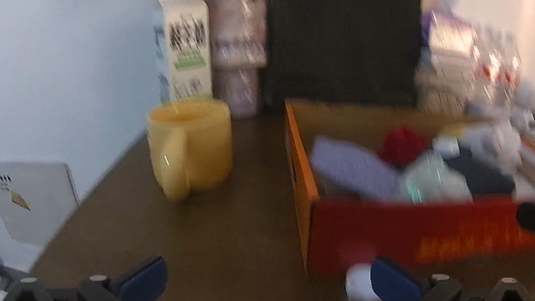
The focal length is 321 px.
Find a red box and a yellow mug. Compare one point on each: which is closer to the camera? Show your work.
Red box: pixel (420, 232), depth ≈ 21.7 cm
Yellow mug: pixel (189, 146), depth ≈ 31.8 cm
Depths: 21.7 < 31.8
Answer: red box
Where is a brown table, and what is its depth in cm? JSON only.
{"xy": [228, 228], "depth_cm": 29.3}
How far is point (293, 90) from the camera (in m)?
0.546
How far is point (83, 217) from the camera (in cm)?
29.9
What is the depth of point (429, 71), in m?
0.498
